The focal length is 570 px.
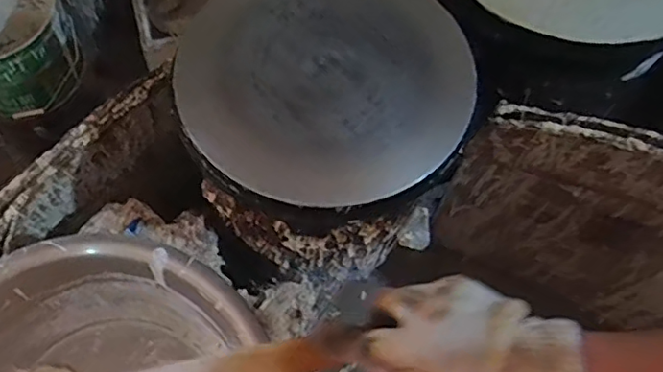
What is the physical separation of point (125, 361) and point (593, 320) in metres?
1.192

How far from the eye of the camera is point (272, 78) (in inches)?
28.82

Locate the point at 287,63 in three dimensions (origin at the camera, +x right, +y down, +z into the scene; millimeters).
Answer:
(-61, -162, 743)

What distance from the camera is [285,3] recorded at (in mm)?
777

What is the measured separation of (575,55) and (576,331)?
521mm

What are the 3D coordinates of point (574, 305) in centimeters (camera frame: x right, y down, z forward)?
(60.3, 30.2, 154.7)

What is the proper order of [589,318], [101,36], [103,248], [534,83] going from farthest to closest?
[101,36] > [589,318] > [534,83] > [103,248]

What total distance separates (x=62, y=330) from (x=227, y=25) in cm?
51.5

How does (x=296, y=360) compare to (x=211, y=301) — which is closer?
(x=296, y=360)

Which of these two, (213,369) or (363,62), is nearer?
(213,369)

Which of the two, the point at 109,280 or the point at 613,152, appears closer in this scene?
the point at 109,280

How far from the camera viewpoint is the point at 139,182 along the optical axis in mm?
1095

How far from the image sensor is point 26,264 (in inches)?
27.99

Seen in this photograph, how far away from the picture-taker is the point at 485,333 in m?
0.392

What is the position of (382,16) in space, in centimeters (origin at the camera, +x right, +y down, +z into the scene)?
(6.5, -23.1, 78.4)

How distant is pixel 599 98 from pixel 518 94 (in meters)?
0.131

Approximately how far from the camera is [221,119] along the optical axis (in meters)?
0.706

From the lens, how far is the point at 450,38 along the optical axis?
0.810 m

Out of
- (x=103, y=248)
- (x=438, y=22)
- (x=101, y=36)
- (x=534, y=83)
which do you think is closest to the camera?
(x=103, y=248)

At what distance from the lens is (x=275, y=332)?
0.840 meters

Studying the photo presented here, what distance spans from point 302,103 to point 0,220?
1.650ft

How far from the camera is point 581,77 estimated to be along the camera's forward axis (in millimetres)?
899

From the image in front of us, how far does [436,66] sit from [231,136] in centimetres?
29.2
